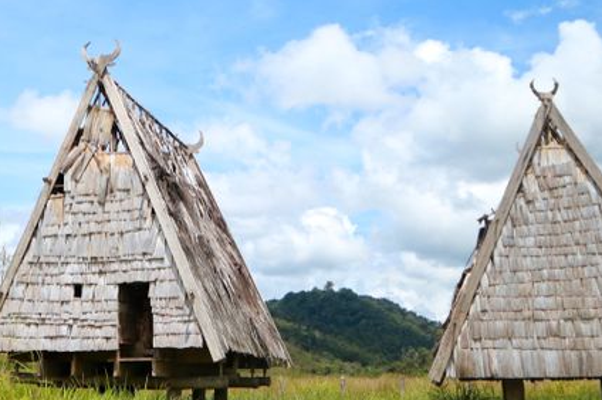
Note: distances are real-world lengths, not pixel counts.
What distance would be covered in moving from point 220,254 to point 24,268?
12.2 ft

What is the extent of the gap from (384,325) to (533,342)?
4010cm

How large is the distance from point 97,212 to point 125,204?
0.54 m

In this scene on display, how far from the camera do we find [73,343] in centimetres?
1306

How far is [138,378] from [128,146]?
3718 mm

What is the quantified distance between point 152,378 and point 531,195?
665 cm

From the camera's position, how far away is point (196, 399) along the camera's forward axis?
50.5ft

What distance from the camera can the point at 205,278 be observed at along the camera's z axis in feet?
43.6

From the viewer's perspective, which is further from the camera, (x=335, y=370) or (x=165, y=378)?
(x=335, y=370)

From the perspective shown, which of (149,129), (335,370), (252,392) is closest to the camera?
(149,129)

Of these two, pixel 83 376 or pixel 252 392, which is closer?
pixel 83 376

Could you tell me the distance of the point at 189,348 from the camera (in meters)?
13.2

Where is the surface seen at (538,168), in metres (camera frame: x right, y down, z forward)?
(3.72, -0.51, 13.49)

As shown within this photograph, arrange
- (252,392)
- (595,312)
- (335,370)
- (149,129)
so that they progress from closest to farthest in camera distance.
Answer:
(595,312), (149,129), (252,392), (335,370)

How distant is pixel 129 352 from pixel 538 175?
7279mm

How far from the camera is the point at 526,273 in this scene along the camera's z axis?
12.9 metres

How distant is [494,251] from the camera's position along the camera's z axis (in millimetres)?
13061

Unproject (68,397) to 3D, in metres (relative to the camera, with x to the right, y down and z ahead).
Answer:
(-2.15, 1.84, 7.82)

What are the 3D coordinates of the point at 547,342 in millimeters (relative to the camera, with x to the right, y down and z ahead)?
(3536, 2049, 12493)

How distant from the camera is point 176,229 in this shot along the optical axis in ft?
43.2

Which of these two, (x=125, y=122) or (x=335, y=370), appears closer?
(x=125, y=122)

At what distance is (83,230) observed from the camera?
529 inches

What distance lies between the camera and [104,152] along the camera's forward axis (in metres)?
13.8
